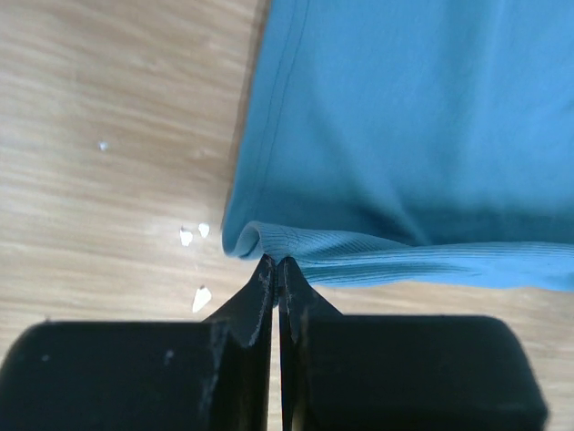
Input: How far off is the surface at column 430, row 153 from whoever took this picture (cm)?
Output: Looks like 20.9 cm.
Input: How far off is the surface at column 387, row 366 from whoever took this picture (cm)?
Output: Looks like 3.1 cm.
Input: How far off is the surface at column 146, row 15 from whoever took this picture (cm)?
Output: Looks like 14.4 cm.
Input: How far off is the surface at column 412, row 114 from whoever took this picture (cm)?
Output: Looks like 19.7 cm.
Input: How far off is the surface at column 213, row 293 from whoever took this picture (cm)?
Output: Looks like 20.8 cm.
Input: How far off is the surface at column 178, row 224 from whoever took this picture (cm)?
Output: Looks like 18.5 cm.
